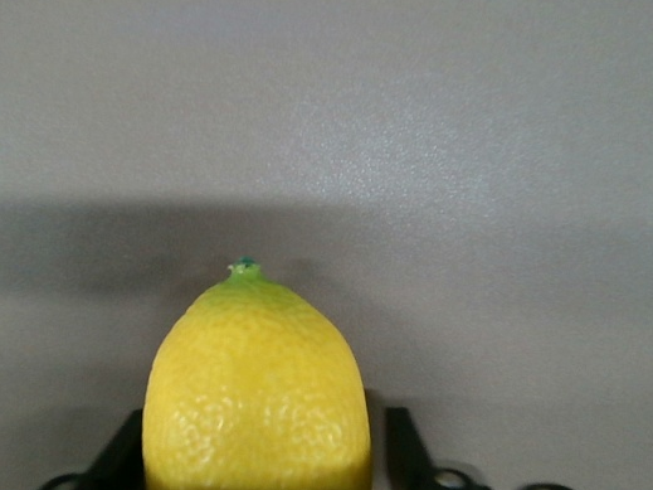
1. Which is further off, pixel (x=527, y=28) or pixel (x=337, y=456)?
Pixel (x=527, y=28)
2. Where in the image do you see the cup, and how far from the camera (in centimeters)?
I'd need a view that shows the cup, and this one doesn't.
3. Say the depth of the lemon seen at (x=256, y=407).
11 centimetres
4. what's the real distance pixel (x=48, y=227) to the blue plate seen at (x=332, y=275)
The camera can't see the blue plate from here.
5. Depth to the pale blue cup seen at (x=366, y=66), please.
I can't find the pale blue cup in this picture.
